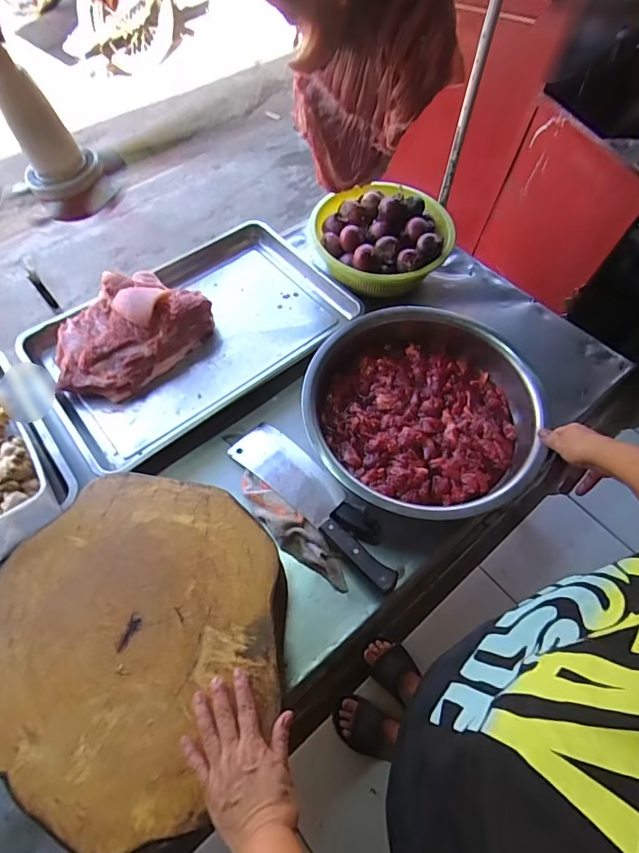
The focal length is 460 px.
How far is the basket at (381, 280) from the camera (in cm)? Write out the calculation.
Edge pixels: (311, 239), (455, 239)
Real size: about 30.8 cm
Size in the image = 455 - 311 = 144 px
Distance = focal length * real size / size in the image = 460 * 30.8 / 144 = 98.4 cm
